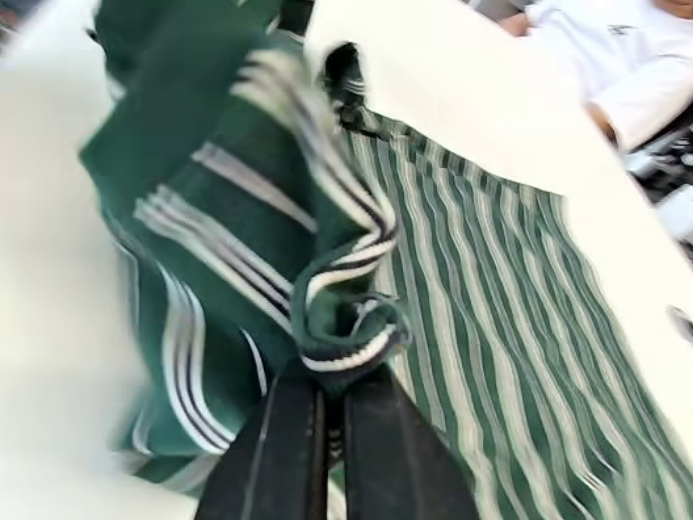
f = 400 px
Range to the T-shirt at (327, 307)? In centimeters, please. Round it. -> approx. 8 cm
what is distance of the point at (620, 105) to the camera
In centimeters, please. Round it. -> approx. 96 cm
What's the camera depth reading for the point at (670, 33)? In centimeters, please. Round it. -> approx. 94 cm
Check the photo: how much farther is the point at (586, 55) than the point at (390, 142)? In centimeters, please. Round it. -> approx. 69 cm
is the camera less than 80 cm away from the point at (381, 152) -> yes
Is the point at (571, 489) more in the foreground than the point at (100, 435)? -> no
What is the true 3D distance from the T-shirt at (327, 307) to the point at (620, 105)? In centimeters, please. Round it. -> approx. 114 cm
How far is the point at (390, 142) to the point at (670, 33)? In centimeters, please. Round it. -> approx. 100 cm
